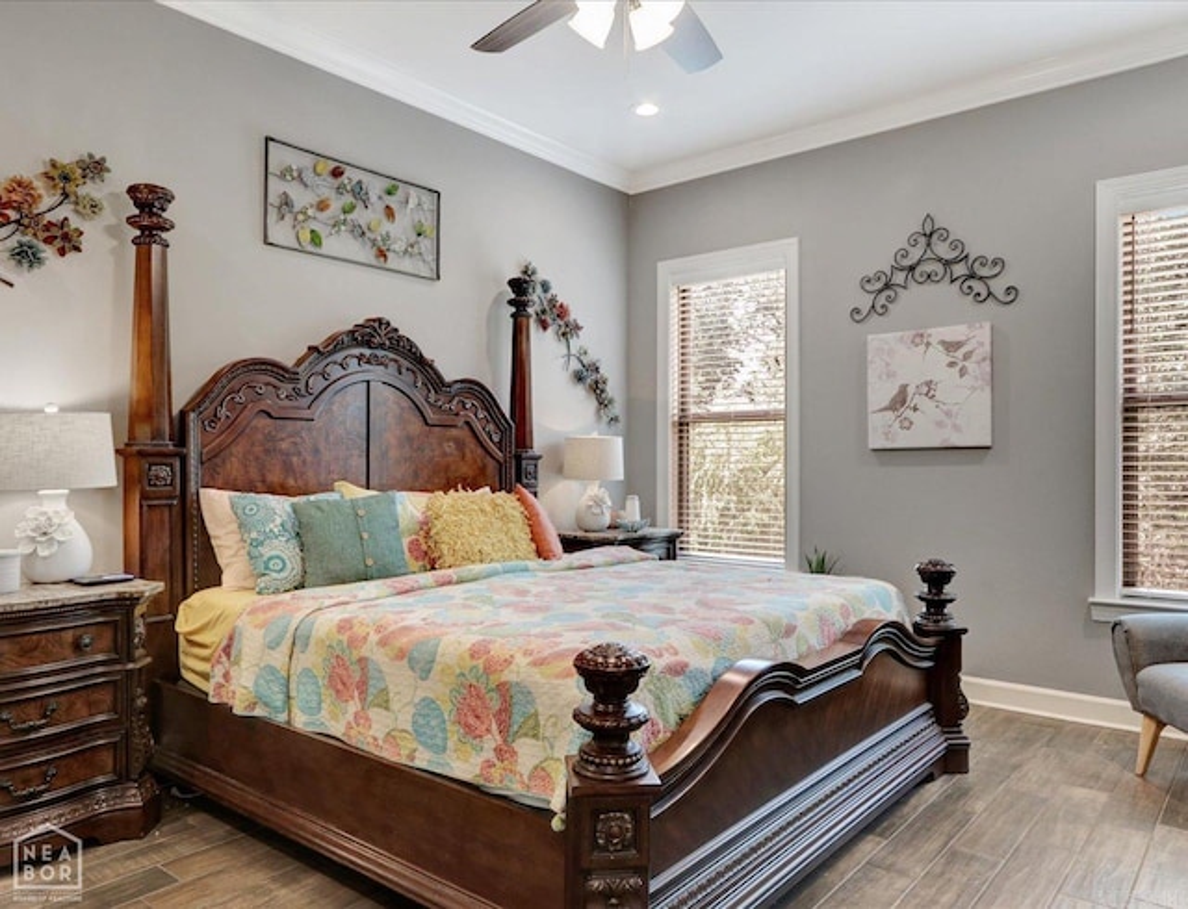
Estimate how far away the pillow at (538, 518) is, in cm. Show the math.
Edges: (521, 486), (550, 560)
True span ≈ 36.2 cm
Span in the image = √((550 − 521)² + (560 − 486)²) = 79 px
Focal length ≈ 840 px
Depth = focal length × true span / span in the image = 840 × 36.2 / 79 = 384.9 cm
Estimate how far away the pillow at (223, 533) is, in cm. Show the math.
Edges: (217, 489), (236, 590)
True span ≈ 38.3 cm
Span in the image = √((236 − 217)² + (590 − 489)²) = 103 px
Depth = focal length × true span / span in the image = 840 × 38.3 / 103 = 312.3 cm
